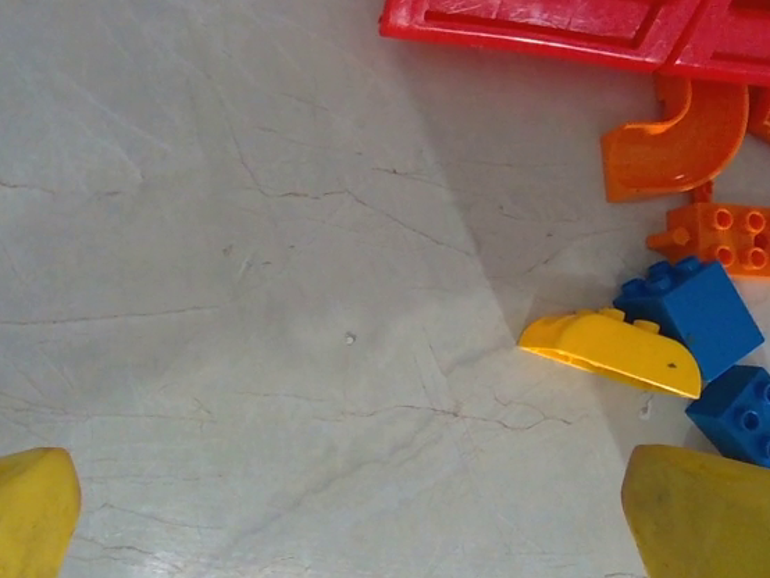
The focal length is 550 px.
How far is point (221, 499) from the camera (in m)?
0.208
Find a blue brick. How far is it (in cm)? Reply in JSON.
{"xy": [697, 307], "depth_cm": 21.4}
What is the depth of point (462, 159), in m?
0.238
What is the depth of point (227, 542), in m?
0.207
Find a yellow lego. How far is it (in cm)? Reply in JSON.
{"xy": [623, 352], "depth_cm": 20.7}
